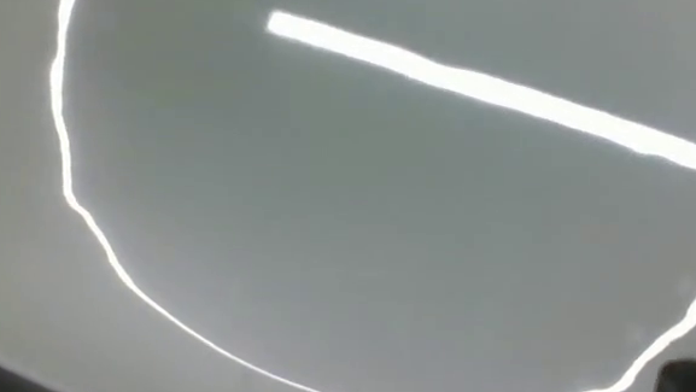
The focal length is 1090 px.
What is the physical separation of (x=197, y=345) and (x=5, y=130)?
79 mm

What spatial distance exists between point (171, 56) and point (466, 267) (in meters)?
0.102

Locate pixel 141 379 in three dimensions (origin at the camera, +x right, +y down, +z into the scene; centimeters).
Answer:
(-5.5, 4.9, 29.7)

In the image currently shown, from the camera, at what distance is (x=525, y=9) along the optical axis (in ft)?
1.039

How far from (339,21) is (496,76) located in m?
0.048

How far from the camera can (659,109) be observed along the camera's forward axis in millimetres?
317

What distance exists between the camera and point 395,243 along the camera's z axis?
30.7 cm

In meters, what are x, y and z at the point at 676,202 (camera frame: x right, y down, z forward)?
(0.094, 0.002, 0.314)

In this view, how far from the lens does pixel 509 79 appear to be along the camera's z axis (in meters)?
0.314

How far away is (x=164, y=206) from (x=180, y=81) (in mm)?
36

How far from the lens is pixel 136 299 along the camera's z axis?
299 millimetres

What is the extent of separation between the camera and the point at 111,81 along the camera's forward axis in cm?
30.5

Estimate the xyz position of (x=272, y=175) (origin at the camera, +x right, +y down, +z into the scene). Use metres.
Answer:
(-0.021, -0.006, 0.306)

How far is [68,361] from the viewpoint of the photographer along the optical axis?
0.295m

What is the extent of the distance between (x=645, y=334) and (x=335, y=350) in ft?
0.287

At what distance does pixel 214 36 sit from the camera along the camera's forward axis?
1.012 feet

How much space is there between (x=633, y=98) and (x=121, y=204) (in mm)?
149

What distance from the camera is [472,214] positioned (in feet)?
1.015
